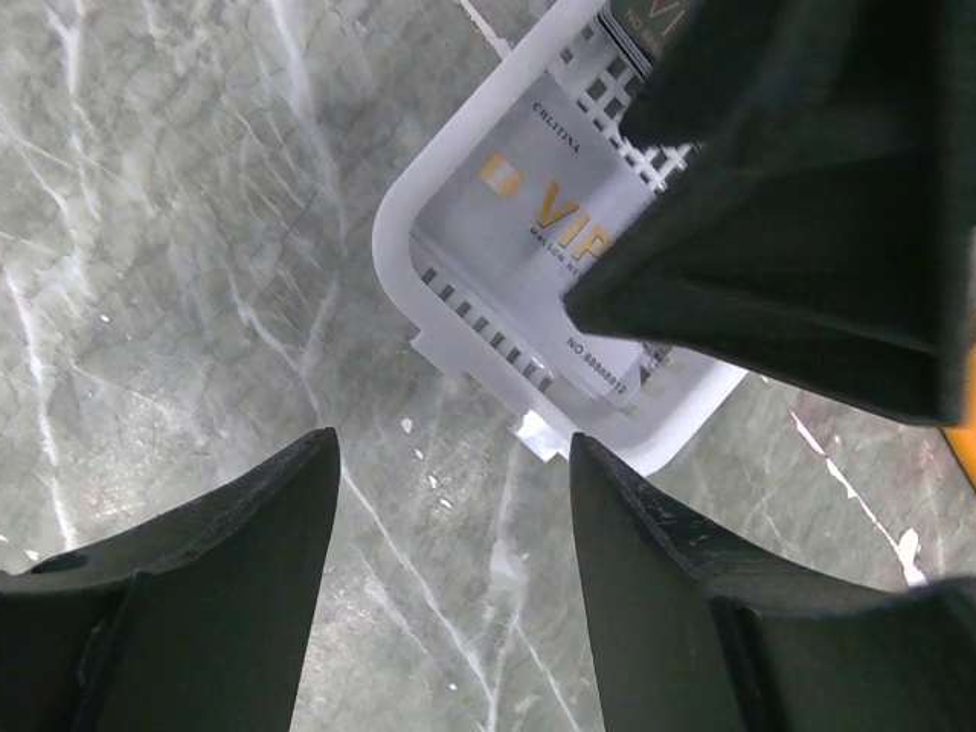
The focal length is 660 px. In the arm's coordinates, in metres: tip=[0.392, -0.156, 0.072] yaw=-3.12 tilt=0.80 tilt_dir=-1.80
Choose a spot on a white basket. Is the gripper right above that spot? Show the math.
White basket: at (465, 339)
Where the gripper would land: (413, 403)
Error right in the picture ≈ 0.006 m
Error up in the picture ≈ 0.023 m
Picture right, in the arm's axes = (cos(yaw), sin(yaw)) = (cos(-3.12), sin(-3.12)) = (-1.000, -0.022)
Picture up, in the arm's axes = (-sin(yaw), cos(yaw)) = (0.022, -1.000)
Move = error right × picture right + error up × picture up = 0.006 × (-1.000, -0.022) + 0.023 × (0.022, -1.000) = (-0.005, -0.023) m
Target = tip + move = (0.392, -0.156) + (-0.005, -0.023) = (0.387, -0.179) m
Distance to move = √((-0.005)² + (-0.023)²) = 0.024 m
Lined up (within 0.02 m)? 0.024 ≥ 0.02, so no
